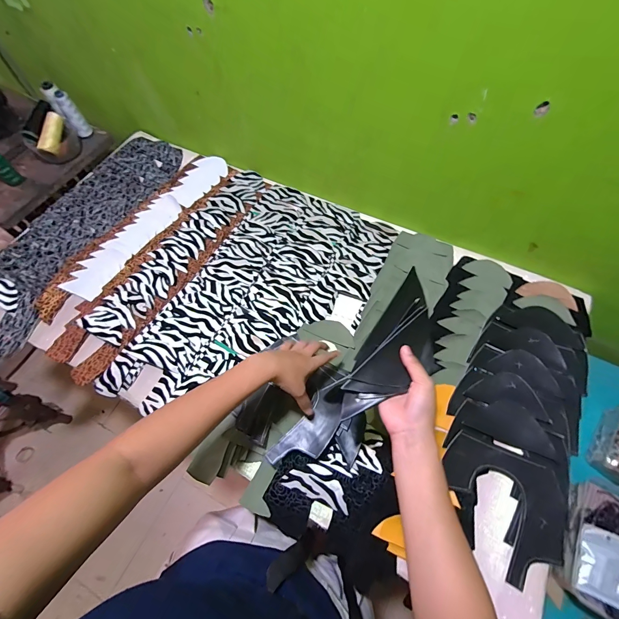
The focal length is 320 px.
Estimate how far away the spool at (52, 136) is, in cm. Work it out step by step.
Edges: (58, 114), (46, 153)
Actual size ~ 10.7 cm
Size in pixels = sqrt((58 - 46)**2 + (153 - 114)**2) = 41 px
Depth = focal length * actual size / size in pixels = 320 * 10.7 / 41 = 83.5 cm
